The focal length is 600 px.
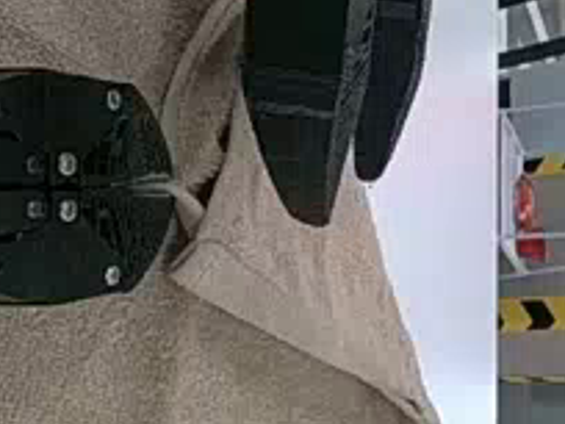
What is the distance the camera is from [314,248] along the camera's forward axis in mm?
287

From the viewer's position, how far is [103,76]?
0.212 m

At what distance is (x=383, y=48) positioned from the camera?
0.805 feet

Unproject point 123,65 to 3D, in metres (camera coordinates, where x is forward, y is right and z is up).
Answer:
(0.218, -0.054, 0.051)

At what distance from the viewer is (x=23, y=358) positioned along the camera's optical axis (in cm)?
18.3

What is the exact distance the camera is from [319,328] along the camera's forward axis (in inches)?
10.84

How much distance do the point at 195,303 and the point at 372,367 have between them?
11.2cm

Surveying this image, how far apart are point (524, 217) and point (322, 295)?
1959mm

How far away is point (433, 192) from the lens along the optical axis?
49.0 cm

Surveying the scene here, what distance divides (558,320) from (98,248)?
7.167 ft

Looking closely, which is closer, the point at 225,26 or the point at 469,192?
the point at 225,26

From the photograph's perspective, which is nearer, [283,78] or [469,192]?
[283,78]

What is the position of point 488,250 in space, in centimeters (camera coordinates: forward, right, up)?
(59.3, 21.1, -4.0)

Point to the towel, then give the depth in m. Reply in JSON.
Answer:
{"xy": [292, 311], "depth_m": 0.261}

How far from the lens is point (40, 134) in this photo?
0.165 m

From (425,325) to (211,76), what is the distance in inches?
10.56

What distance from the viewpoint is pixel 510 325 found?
7.085 feet

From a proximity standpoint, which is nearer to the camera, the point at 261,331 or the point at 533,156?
the point at 261,331
